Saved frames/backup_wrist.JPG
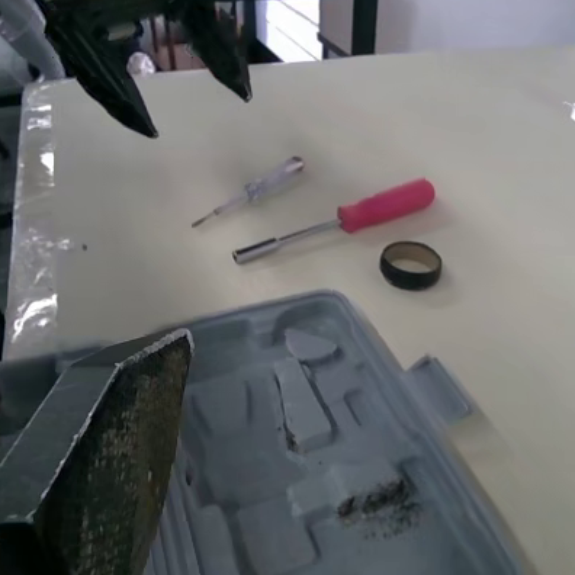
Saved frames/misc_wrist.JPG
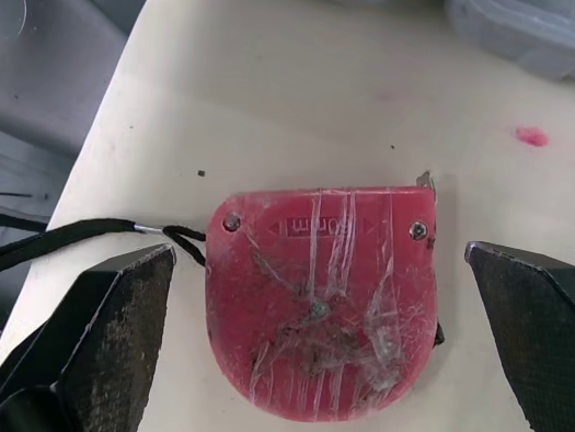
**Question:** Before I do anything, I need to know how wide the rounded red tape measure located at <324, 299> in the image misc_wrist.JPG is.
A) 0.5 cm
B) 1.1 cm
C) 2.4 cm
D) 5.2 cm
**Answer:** D)

